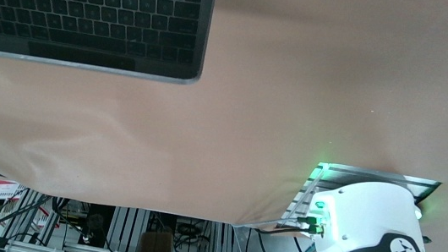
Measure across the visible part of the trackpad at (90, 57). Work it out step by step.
Actual span ≈ 13.3 cm
Edge pixels: (29, 48), (134, 64)
Apparent span = √((134 - 29)² + (64 - 48)²) = 106 px
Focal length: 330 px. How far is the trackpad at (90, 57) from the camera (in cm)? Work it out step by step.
Distance = focal length × actual span / apparent span = 330 × 13.3 / 106 = 41.4 cm
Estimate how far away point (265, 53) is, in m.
0.393
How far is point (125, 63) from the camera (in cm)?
40.3
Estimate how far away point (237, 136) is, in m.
0.511
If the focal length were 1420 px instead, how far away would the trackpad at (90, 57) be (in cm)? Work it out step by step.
Distance = focal length × actual span / apparent span = 1420 × 13.3 / 106 = 178.2 cm
